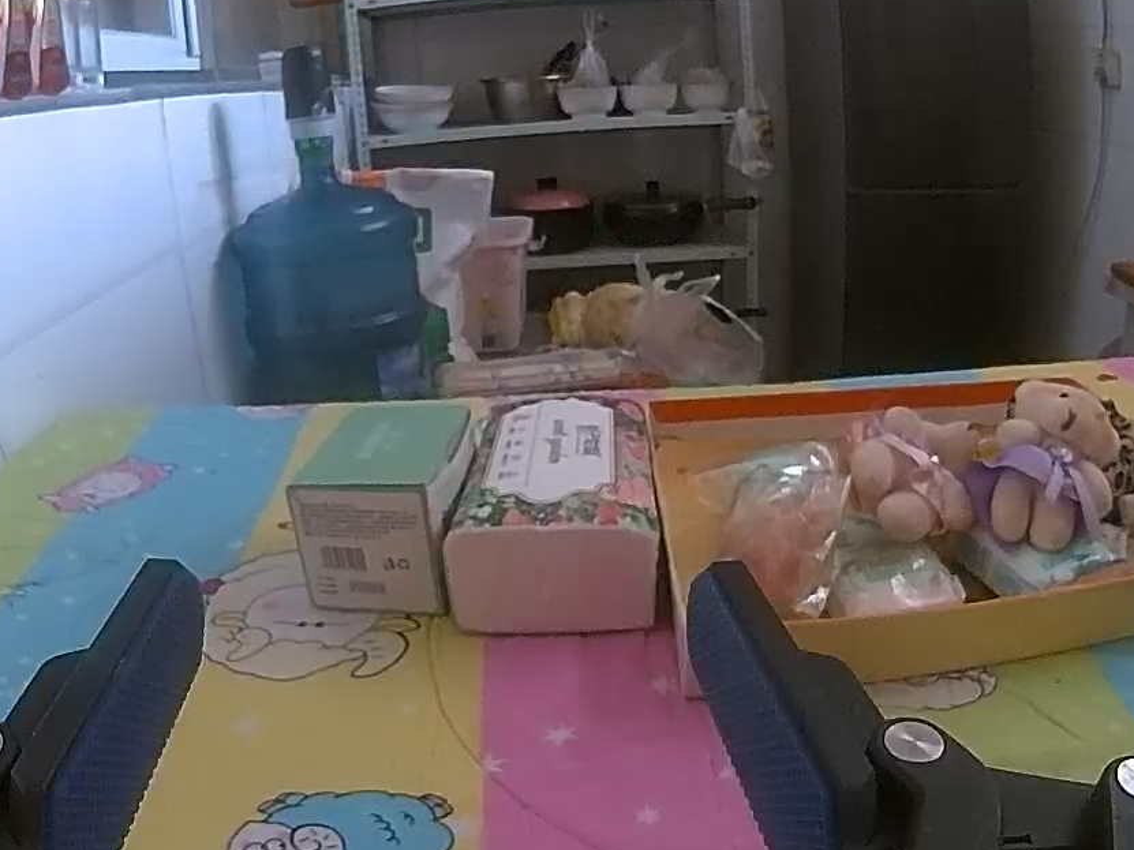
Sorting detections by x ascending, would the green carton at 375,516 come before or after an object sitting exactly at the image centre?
Before
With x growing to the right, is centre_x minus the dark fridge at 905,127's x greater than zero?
No
